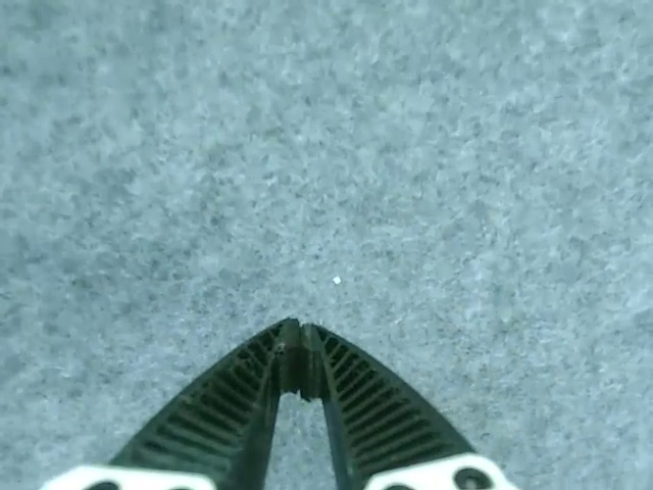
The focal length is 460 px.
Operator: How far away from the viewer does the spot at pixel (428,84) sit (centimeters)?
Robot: 13.2 centimeters
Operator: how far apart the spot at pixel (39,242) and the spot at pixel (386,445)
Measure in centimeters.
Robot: 11.3 centimeters
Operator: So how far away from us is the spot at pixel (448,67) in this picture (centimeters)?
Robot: 13.2 centimeters
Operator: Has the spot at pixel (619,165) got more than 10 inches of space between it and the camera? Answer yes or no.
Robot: no
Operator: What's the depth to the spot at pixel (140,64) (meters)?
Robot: 0.128 meters
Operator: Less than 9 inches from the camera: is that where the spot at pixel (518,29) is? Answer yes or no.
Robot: yes
